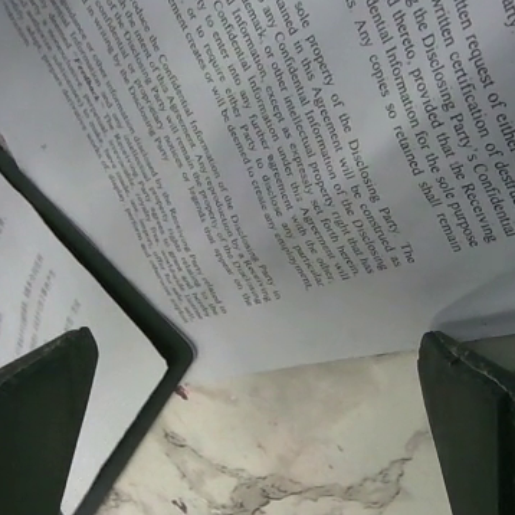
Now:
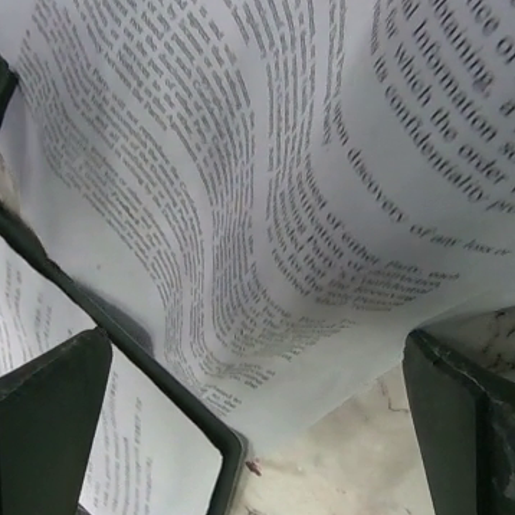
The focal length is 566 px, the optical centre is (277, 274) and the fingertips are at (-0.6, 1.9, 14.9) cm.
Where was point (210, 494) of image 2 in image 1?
[141, 405]
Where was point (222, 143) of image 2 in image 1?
[221, 16]
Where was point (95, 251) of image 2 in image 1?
[41, 126]
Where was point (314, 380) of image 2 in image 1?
[284, 332]
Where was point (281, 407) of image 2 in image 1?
[239, 343]
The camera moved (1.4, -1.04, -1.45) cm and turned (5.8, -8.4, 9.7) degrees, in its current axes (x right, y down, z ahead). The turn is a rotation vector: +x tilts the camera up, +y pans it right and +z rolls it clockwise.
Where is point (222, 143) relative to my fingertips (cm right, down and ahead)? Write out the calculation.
Match in image 1: (221, 16)
Lens distortion: small
Without the rotation = (221, 16) rotated by (-5.8, 8.4, -9.7) degrees = (268, 90)
Disparity in y = 90 − 143 = -53 px
Pixels from centre = 90 − 274 = -184 px
Depth = (focal length × move down − pixels from centre × move ahead) ÷ disparity = (566 × (-1.04) − (-184) × (-1.45)) ÷ (-53) = (-588.64 − 266.8) ÷ (-53) = -855.44 ÷ (-53) = 16.1 cm
Right of the camera = (x − centre x) × depth ÷ focal length = (222 − 277) × 16.1 ÷ 566 = -1.6 cm
Down from the camera = (y − centre y) × depth ÷ focal length = (143 − 274) × 16.1 ÷ 566 = -3.7 cm
Offset = (right, down, depth) − fingertips = (-1.6, -3.7, 16.1) − (-0.6, 1.9, 14.9) = (-1.0, -5.6, 1.2) cm
Between the fingers? no
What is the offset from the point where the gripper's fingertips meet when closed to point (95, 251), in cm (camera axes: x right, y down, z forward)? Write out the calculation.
Match in image 1: (41, 126)
Lens distortion: small
Without the rotation = (41, 126) rotated by (-5.8, 8.4, -9.7) degrees = (121, 223)
Disparity in y = 223 − 251 = -28 px
Pixels from centre = 223 − 274 = -51 px
Depth = (focal length × move down − pixels from centre × move ahead) ÷ disparity = (566 × (-1.04) − (-51) × (-1.45)) ÷ (-28) = (-588.64 − 73.95) ÷ (-28) = -662.59 ÷ (-28) = 23.7 cm
Right of the camera = (x − centre x) × depth ÷ focal length = (95 − 277) × 23.7 ÷ 566 = -7.6 cm
Down from the camera = (y − centre y) × depth ÷ focal length = (251 − 274) × 23.7 ÷ 566 = -1.0 cm
Offset = (right, down, depth) − fingertips = (-7.6, -1.0, 23.7) − (-0.6, 1.9, 14.9) = (-7.0, -2.9, 8.8) cm
Between the fingers? no
